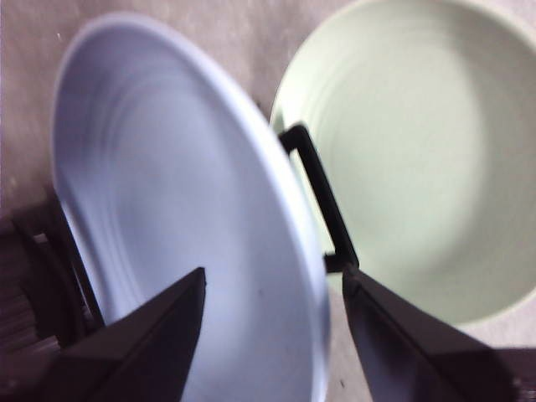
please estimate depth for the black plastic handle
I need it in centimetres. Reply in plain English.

Somewhere near 25.9 cm.

